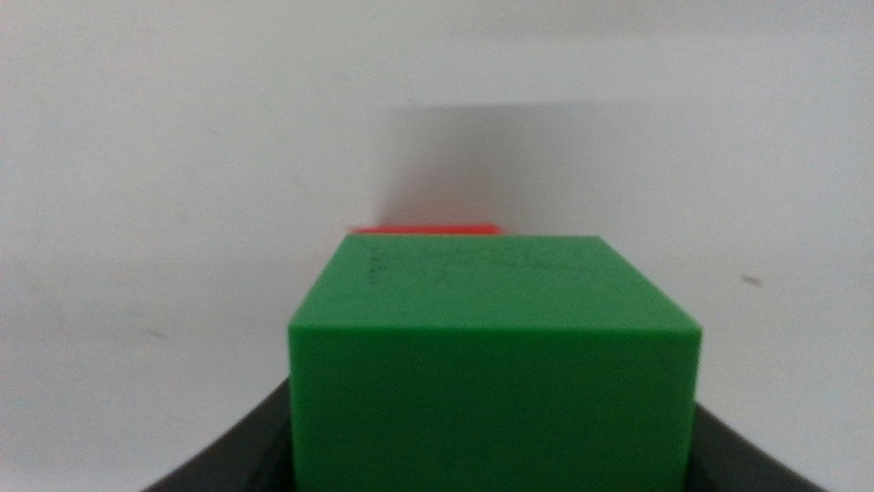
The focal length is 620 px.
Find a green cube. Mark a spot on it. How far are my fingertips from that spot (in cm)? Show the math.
Where the fingertips would meet: pixel (466, 415), depth ≈ 11.9 cm
Green cube: pixel (493, 357), depth ≈ 7.9 cm
Ahead = object depth − fingertip depth = 7.9 − 11.9 = -4.0 cm
Right of the fingertips ≈ 0.1 cm
Down from the fingertips ≈ -1.8 cm
Straight-line distance = √(ahead² + right² + down²) = √((-4.0)² + 0.1² + (-1.8)²) = 4.4 cm
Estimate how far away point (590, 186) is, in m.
0.249
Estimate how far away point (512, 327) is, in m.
0.080
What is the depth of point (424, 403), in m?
0.080
